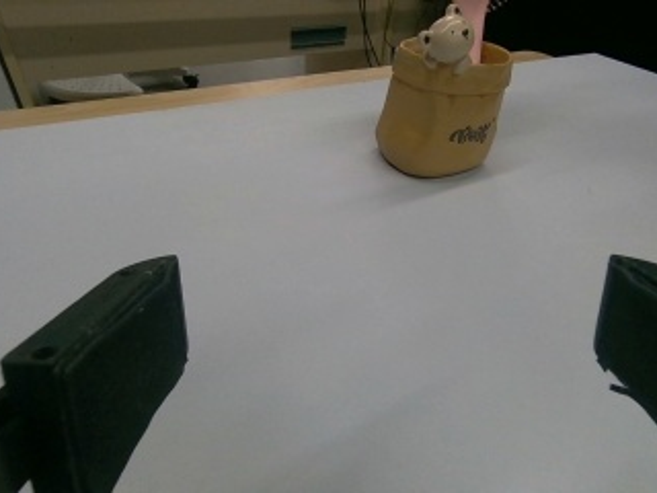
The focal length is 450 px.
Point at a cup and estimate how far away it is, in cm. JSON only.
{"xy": [444, 116], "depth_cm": 28.3}
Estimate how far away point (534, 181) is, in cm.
32.1
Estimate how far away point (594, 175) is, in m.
0.34
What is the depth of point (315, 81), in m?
0.49
